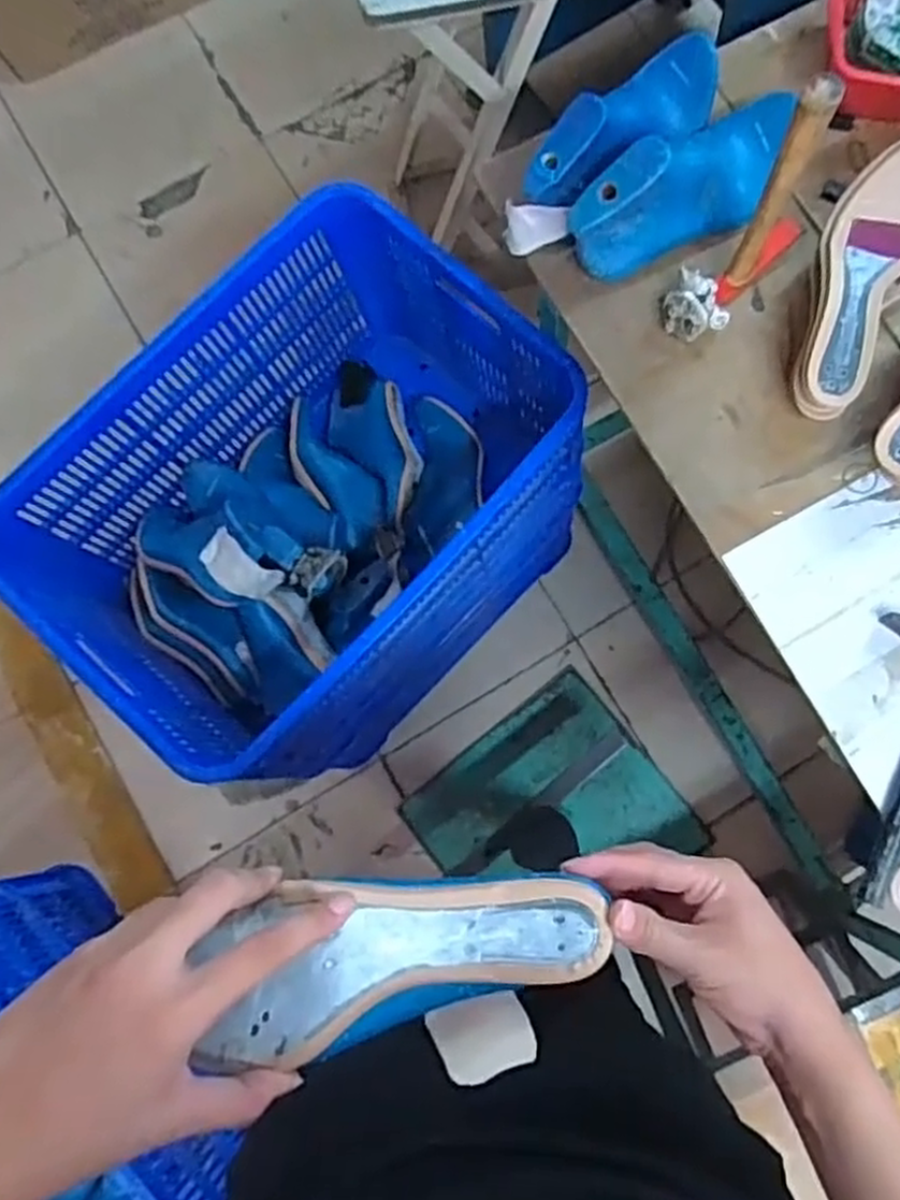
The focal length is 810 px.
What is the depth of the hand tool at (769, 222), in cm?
64.8
